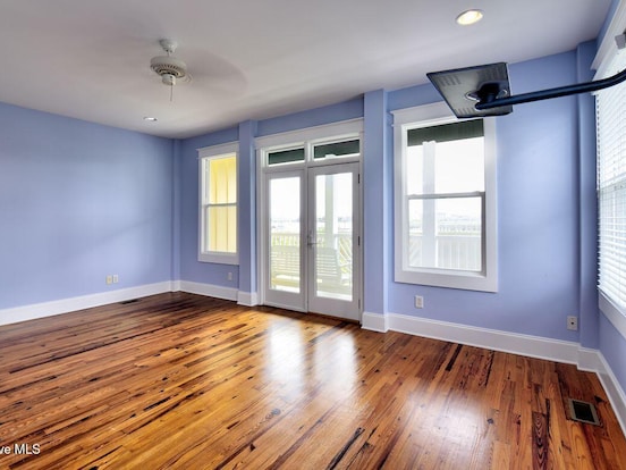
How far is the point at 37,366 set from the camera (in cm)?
282

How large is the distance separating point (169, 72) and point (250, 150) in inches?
83.8

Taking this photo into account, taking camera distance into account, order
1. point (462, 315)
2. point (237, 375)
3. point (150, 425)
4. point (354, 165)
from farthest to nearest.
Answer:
1. point (354, 165)
2. point (462, 315)
3. point (237, 375)
4. point (150, 425)

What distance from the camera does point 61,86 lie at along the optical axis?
3.53 meters

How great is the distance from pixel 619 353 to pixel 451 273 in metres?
1.44

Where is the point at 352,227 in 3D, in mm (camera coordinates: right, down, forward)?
(486, -90, 4195)

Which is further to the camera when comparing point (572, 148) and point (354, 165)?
point (354, 165)

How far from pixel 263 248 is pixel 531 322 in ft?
10.9

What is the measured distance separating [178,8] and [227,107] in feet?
6.49

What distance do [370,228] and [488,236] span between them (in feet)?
3.91

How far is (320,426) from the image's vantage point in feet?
6.62

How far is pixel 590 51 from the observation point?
9.12 ft

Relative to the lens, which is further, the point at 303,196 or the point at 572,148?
the point at 303,196

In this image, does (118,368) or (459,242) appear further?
(459,242)

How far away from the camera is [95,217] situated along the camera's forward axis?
16.0 ft

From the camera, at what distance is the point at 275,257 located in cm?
488

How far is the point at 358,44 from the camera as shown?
282 centimetres

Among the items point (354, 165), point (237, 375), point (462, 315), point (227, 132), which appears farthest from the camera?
point (227, 132)

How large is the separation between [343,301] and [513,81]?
2.92 m

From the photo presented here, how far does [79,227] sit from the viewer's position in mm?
4691

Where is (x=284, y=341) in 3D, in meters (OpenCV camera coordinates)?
(-0.30, 1.09, 3.44)

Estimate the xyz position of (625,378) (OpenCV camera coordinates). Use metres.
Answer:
(1.91, 0.88, 2.10)

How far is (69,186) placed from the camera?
15.0ft
